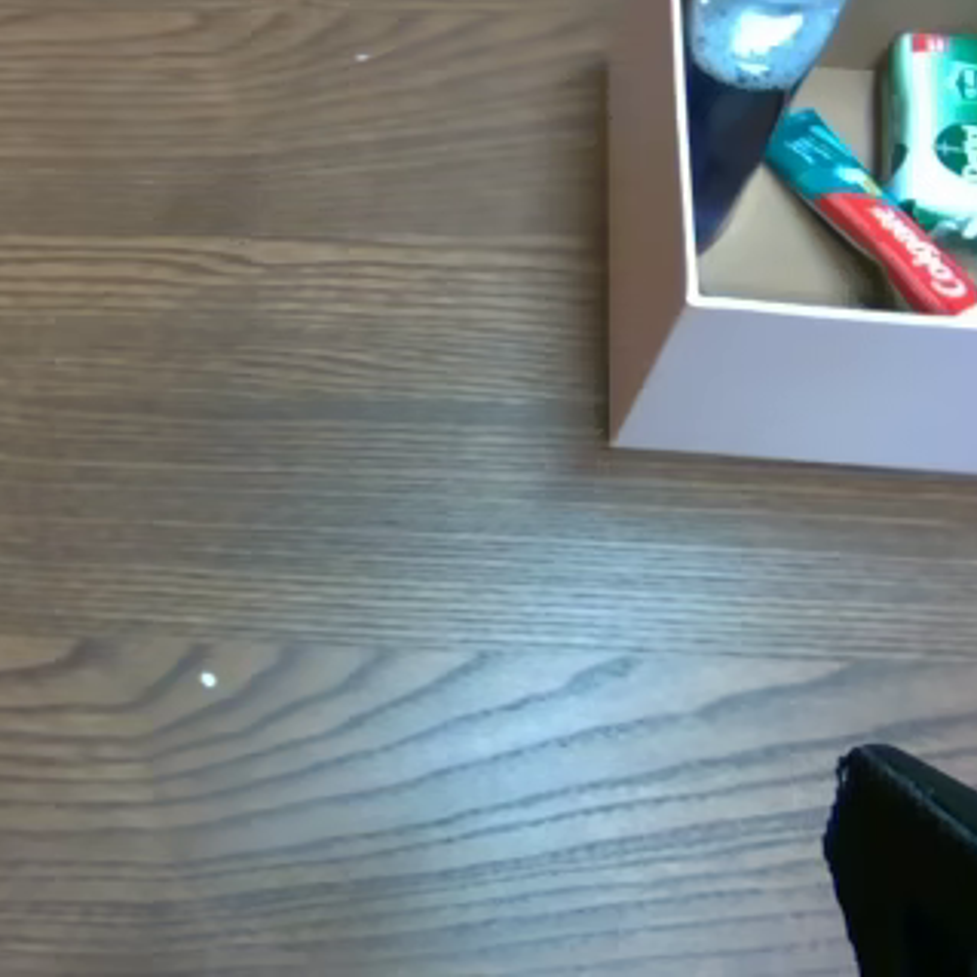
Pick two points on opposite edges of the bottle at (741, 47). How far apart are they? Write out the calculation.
Physical size ≈ 3.8 cm
Edges: (688, 26), (804, 72)
Apparent size = √((804 - 688)² + (72 - 26)²) = 125 px
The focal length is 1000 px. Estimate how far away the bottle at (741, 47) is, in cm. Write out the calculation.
Distance = focal length × physical size / apparent size = 1000 × 3.8 / 125 = 30.4 cm
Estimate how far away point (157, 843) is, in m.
0.308
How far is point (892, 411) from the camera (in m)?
0.303
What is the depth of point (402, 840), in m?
0.305
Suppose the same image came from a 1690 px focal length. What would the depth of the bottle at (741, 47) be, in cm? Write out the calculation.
Distance = focal length × physical size / apparent size = 1690 × 3.8 / 125 = 51.4 cm
